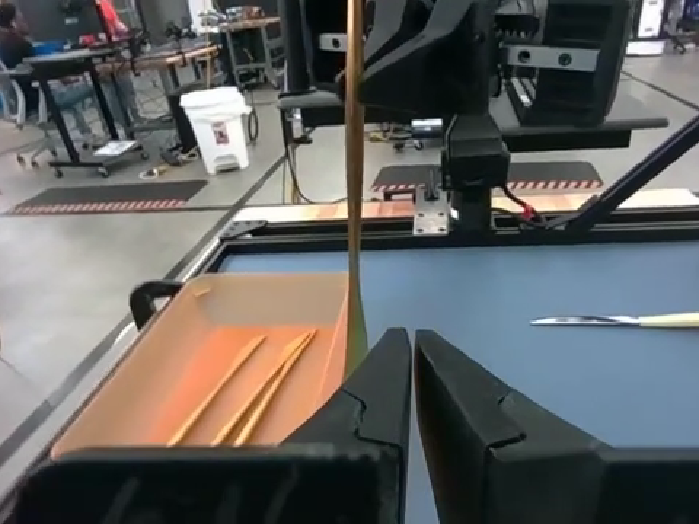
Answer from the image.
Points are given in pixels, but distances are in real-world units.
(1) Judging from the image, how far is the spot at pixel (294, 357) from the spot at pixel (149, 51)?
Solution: ~4.80 metres
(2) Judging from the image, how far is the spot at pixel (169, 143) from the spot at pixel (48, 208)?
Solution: ~1.29 metres
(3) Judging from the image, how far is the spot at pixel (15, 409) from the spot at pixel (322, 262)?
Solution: ~1.69 metres
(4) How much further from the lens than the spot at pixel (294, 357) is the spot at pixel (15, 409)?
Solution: ~1.26 metres
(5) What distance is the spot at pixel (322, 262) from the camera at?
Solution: ~0.66 metres
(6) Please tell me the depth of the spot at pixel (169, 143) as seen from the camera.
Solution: ~4.48 metres
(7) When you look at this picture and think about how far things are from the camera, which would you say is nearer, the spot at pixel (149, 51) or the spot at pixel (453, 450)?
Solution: the spot at pixel (453, 450)
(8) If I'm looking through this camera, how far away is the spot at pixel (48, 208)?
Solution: ~3.55 metres
